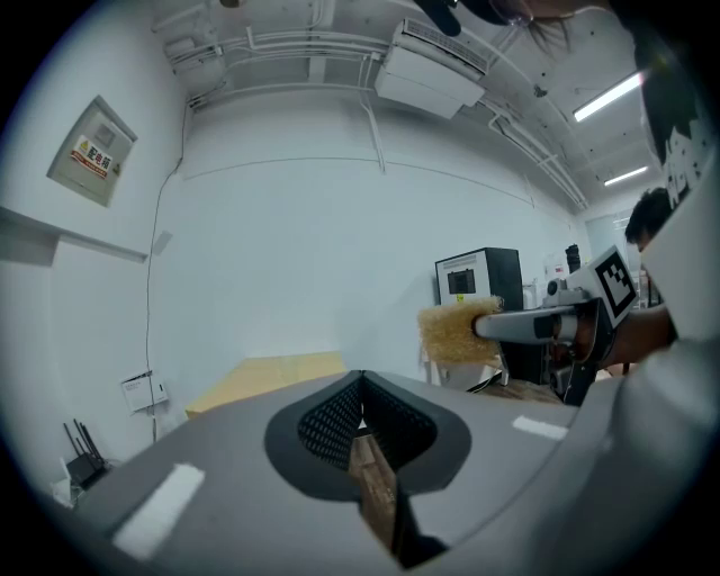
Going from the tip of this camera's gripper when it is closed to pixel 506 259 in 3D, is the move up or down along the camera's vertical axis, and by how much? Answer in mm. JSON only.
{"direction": "up", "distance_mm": 209}

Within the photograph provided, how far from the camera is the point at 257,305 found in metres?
0.970

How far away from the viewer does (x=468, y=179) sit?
1451 mm

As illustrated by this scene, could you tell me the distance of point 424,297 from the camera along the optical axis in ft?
3.962

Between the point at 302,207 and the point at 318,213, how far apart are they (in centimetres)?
12.4

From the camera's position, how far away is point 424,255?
1.236m

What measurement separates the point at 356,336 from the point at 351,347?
0.073 metres

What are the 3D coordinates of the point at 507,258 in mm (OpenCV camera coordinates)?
(842, -164, 770)

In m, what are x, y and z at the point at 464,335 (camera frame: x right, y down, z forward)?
(0.107, 0.049, 0.153)

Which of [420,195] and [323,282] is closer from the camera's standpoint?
[323,282]

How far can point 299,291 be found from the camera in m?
1.033

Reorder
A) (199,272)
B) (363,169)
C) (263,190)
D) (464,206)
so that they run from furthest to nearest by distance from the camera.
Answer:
(464,206)
(363,169)
(263,190)
(199,272)

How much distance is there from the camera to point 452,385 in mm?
1190

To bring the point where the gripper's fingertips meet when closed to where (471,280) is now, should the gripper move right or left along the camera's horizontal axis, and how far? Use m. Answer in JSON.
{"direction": "right", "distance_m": 0.620}

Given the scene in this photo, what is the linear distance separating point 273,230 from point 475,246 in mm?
1671

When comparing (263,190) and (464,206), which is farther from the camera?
(464,206)

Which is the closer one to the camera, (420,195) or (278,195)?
(278,195)

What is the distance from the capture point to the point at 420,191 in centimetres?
128.4

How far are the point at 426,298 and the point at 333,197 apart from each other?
3.290 feet

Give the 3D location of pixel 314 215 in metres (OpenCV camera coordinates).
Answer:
(-0.298, -0.488, 1.084)

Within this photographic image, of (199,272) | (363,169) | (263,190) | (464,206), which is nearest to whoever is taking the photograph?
(199,272)

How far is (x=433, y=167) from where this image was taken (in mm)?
1352

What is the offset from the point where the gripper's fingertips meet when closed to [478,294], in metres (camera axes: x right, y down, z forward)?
(0.635, -0.016, 0.689)

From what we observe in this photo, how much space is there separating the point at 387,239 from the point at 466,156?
1.611 metres

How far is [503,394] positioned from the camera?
111.8 centimetres

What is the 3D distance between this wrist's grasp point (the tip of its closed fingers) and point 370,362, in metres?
1.088

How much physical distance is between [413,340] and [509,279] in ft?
2.406
